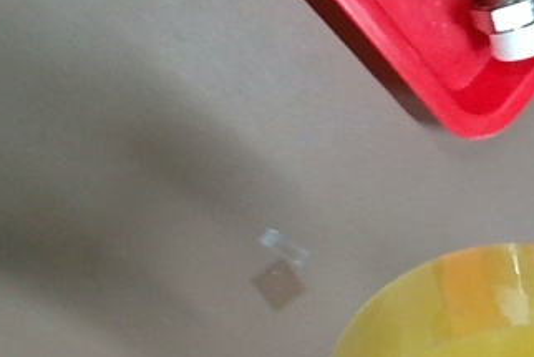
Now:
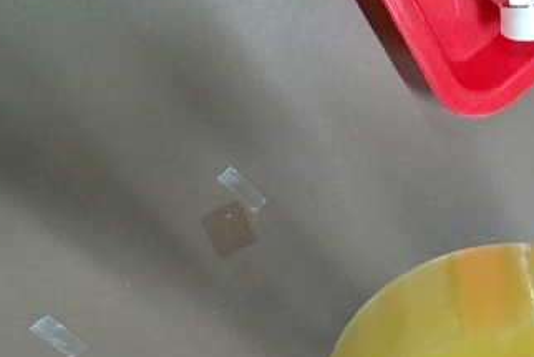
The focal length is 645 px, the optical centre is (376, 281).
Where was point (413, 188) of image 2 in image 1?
[439, 213]
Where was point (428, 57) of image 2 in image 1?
[432, 94]
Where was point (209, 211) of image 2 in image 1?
[258, 272]
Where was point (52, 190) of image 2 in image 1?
[116, 281]
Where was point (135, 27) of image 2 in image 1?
[166, 123]
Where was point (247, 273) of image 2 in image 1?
[301, 321]
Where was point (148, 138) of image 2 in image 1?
[193, 218]
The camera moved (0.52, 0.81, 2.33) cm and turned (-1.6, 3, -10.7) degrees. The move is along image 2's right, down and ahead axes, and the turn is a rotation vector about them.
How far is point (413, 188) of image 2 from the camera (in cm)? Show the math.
Same point in image 1: (439, 213)
Lens distortion: small
Corrected for the turn = (439, 213) rotated by (1.6, -3, 10.7) degrees = (419, 205)
Shift in y = 205 - 188 = 17 px
Pixels from centre = 205 - 281 = -76 px
Depth = (focal length × move down - pixels from centre × move ahead) / shift = (645 × 0.81 - (-76) × 2.33) / 17 = (522.45 - (-177.08)) / 17 = 699.53 / 17 = 41.1 cm
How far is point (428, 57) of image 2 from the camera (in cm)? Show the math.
Same point in image 1: (432, 94)
Lens distortion: small
Corrected for the turn = (432, 94) rotated by (1.6, -3, 10.7) degrees = (434, 86)
Shift in y = 86 - 57 = 29 px
Pixels from centre = 86 - 281 = -195 px
Depth = (focal length × move down - pixels from centre × move ahead) / shift = (645 × 0.81 - (-195) × 2.33) / 29 = (522.45 - (-454.35)) / 29 = 976.8 / 29 = 33.7 cm
